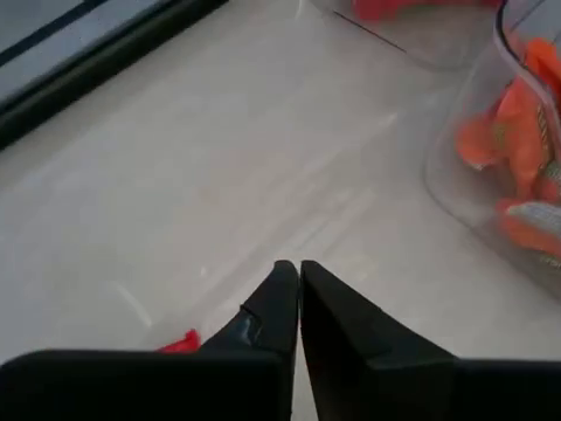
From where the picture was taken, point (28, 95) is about 24.1 centimeters away.
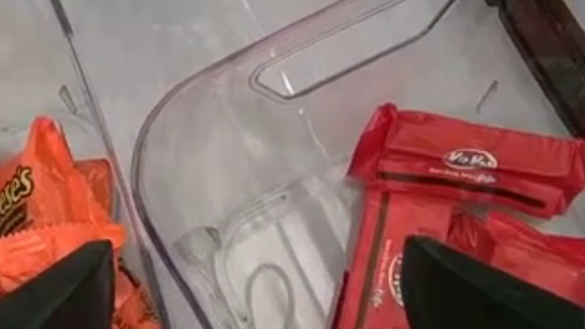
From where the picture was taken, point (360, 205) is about 25.8 centimeters away.
